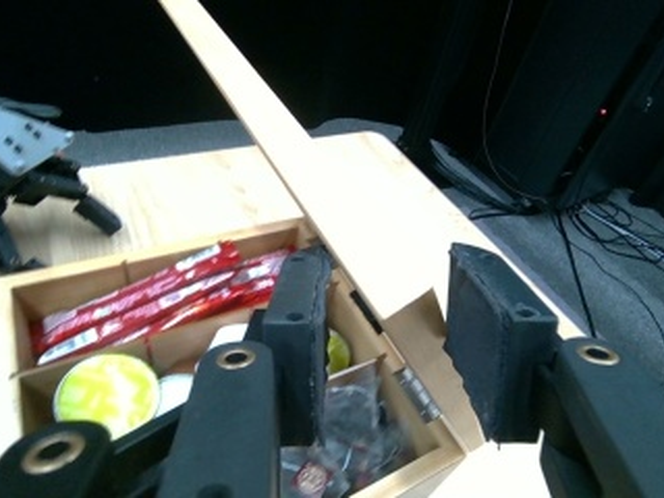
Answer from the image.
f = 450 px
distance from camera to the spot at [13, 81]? Around 116.2 cm
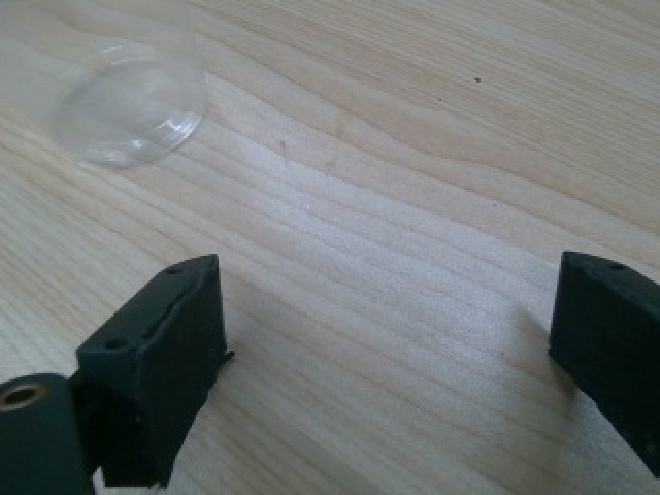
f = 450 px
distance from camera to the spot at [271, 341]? Around 10.5 cm
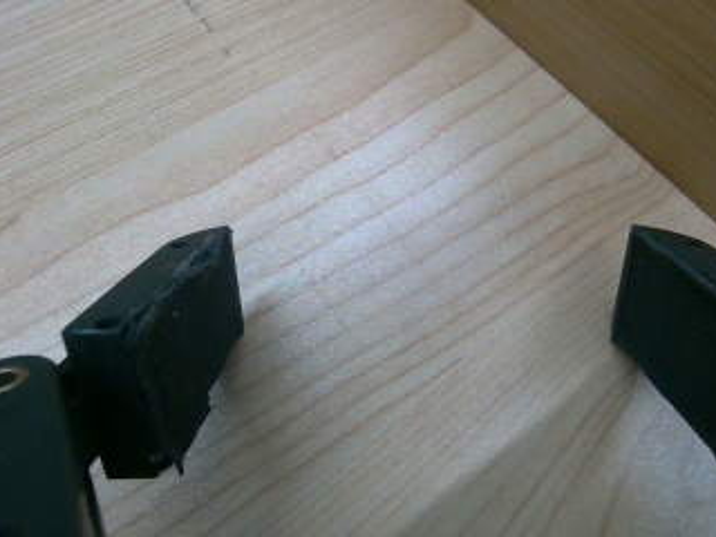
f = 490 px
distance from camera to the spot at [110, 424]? Around 6.6 cm
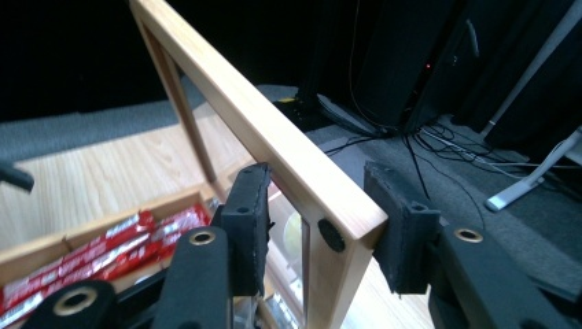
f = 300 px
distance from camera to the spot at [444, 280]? Around 6.6 cm
